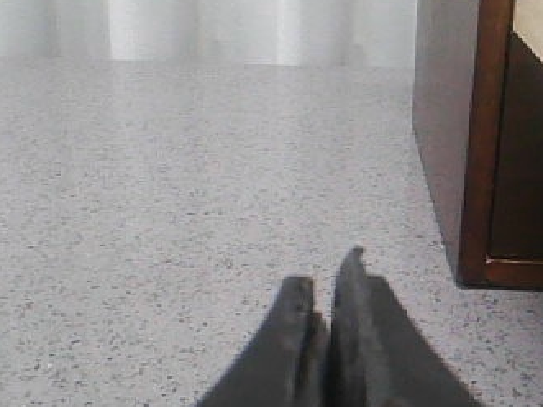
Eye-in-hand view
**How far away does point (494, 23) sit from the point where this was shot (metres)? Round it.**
Roughly 0.31 m.

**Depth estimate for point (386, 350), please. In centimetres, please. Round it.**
I'd say 10 cm.

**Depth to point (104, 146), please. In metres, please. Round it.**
Close to 0.53 m.

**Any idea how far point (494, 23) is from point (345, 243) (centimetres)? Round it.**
~13 cm

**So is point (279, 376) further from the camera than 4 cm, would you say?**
yes

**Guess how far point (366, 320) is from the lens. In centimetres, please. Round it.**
Looks like 11 cm.

